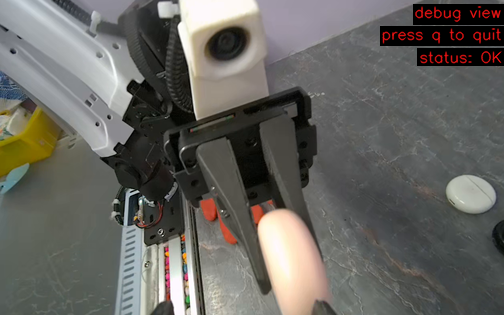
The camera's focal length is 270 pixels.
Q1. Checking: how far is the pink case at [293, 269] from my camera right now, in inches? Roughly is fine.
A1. 4 inches.

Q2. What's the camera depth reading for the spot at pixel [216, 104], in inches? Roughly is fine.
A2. 7 inches.

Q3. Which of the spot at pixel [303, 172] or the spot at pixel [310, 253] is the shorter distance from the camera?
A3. The spot at pixel [310, 253].

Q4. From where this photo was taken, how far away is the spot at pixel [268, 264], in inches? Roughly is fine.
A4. 5 inches.

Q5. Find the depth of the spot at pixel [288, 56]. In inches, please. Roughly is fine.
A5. 26 inches.

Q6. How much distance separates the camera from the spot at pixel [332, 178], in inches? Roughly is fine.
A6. 17 inches.

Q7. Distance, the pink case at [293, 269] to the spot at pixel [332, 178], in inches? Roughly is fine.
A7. 14 inches.

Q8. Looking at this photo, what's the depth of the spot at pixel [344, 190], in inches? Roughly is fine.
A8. 17 inches.

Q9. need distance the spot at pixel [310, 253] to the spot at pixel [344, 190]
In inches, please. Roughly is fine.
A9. 13 inches.

